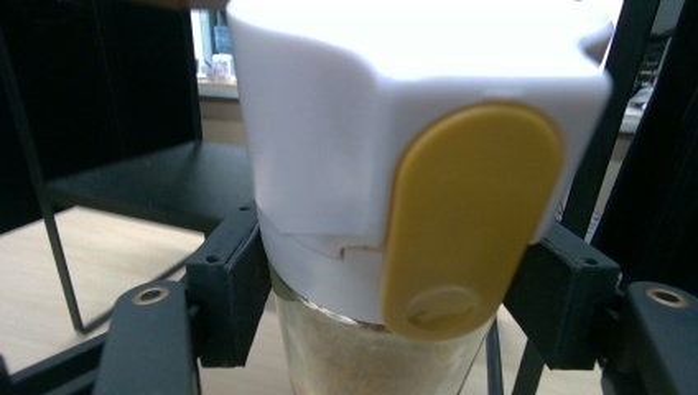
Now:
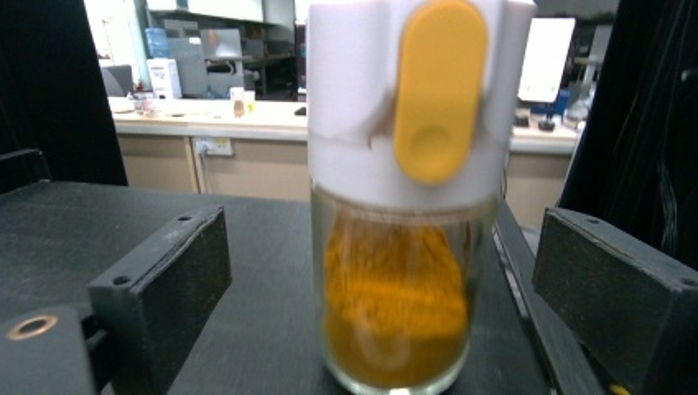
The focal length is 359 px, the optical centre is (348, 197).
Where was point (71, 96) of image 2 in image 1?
[161, 38]
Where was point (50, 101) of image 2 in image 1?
[143, 42]
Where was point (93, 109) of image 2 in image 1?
[177, 50]
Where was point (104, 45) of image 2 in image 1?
hidden
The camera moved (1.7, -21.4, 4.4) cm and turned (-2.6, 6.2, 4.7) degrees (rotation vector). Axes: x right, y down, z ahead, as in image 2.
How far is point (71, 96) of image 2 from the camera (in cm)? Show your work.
Same point in image 1: (161, 38)
Lens distortion: small
Without the rotation = (161, 38) rotated by (2.6, -6.2, -4.7) degrees = (89, 25)
Parallax in y = 25 - 96 = -71 px
Pixels from centre = 25 - 197 = -172 px
Depth = (focal length * move down - pixels from centre * move ahead) / parallax = (359 * (-21.4) - (-172) * 4.4) / (-71) = (-7682.6 - (-756.8)) / (-71) = -6925.8 / (-71) = 97.5 cm
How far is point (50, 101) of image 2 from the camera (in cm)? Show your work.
Same point in image 1: (143, 42)
Lens distortion: small
Without the rotation = (143, 42) rotated by (2.6, -6.2, -4.7) degrees = (68, 31)
Parallax in y = 31 - 101 = -70 px
Pixels from centre = 31 - 197 = -166 px
Depth = (focal length * move down - pixels from centre * move ahead) / parallax = (359 * (-21.4) - (-166) * 4.4) / (-70) = (-7682.6 - (-730.4)) / (-70) = -6952.2 / (-70) = 99.3 cm
